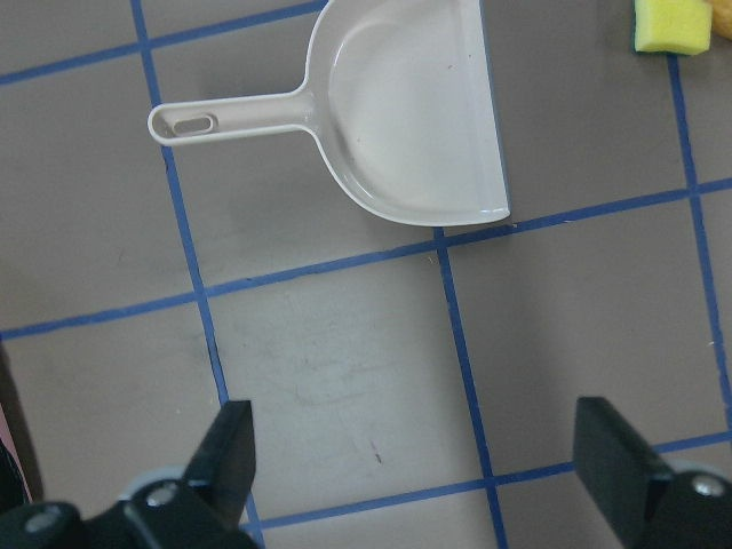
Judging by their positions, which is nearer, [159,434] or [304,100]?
[304,100]

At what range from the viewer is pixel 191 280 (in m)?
0.518

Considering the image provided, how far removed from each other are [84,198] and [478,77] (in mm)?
392

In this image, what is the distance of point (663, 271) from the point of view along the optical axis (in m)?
0.500

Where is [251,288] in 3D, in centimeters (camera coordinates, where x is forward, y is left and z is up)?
(51.6, 12.0, -1.5)

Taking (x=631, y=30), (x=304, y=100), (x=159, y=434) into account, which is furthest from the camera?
(x=159, y=434)

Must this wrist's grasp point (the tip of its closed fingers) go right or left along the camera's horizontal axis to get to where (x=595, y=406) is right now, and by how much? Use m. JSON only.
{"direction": "right", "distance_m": 0.043}

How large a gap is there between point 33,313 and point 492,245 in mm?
453

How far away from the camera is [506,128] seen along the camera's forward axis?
19.58 inches

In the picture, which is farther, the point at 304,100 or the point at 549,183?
the point at 549,183

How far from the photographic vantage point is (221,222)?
1.683 ft

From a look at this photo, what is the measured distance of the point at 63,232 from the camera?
0.520 metres

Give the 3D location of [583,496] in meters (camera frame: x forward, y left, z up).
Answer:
(0.517, -0.202, -0.216)

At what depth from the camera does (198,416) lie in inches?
20.73

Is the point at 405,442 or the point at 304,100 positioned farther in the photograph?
the point at 405,442

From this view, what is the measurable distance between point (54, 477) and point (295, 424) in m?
0.253

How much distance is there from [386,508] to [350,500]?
0.036 m

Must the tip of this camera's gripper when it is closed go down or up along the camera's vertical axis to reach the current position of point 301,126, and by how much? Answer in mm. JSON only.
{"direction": "up", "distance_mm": 163}

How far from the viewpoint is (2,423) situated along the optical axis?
530mm

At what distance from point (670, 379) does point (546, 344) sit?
0.122 metres

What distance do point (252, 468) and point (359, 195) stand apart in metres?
0.377

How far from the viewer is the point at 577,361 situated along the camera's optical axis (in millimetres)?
508

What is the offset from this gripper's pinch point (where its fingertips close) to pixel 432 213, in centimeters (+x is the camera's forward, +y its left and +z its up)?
(34.3, -4.3, 9.5)

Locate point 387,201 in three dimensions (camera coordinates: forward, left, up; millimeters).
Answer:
(504, -11, 68)

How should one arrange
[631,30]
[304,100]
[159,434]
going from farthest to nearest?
[159,434]
[631,30]
[304,100]

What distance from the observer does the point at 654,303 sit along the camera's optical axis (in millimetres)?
502

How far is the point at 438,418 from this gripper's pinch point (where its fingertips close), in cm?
37.6
